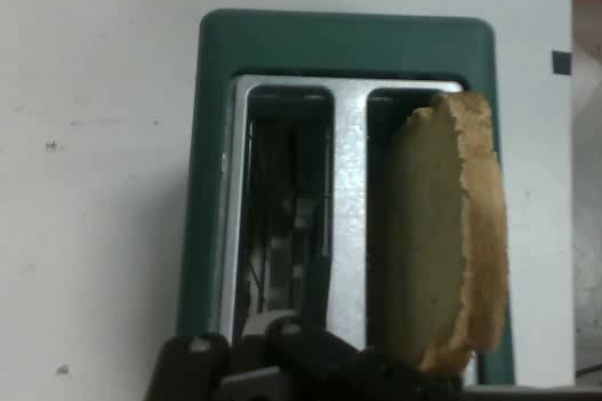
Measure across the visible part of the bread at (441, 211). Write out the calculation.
Real size ≈ 9.9 cm
Opposite edges: (441, 94), (441, 373)
Size in the image = 373 − 94 = 279 px
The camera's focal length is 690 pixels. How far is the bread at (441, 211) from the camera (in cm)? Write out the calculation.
Distance = focal length × real size / size in the image = 690 × 9.9 / 279 = 24.5 cm
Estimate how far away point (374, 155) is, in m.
0.326
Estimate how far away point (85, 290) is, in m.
0.409
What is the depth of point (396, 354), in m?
0.281
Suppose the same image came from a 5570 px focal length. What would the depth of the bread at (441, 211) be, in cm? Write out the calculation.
Distance = focal length × real size / size in the image = 5570 × 9.9 / 279 = 197.6 cm
